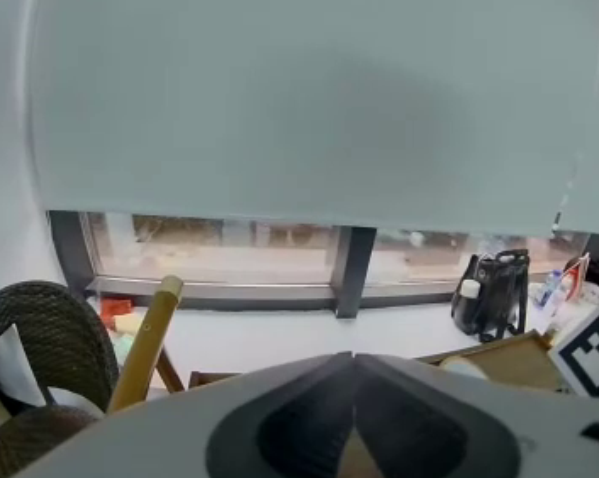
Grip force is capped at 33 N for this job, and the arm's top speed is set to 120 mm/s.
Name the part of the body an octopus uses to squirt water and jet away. An octopus squirts water through its siphon, also called a funnel, to jet away.
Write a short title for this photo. Robot gripper by a window
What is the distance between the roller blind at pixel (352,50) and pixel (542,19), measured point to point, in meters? 0.640
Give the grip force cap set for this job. 33 N
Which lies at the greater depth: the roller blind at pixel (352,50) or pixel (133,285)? pixel (133,285)
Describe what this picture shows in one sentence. A wrist camera looks past a dark gripper toward a window with a lowered pale blind, with a black backpack on the white sill and a dark woven chair at the left.
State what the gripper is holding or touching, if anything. The gripper doesn't appear to be holding anything.
